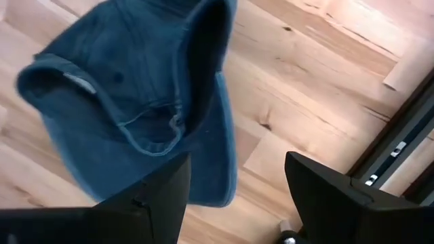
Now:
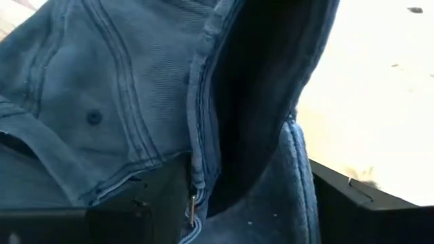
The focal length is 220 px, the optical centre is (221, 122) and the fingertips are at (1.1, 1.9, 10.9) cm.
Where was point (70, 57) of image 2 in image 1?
[107, 40]
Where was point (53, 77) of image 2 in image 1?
[95, 52]
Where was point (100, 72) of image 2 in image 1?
[124, 50]
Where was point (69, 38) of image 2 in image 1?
[107, 28]
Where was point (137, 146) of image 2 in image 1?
[146, 93]
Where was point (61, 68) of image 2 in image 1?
[100, 47]
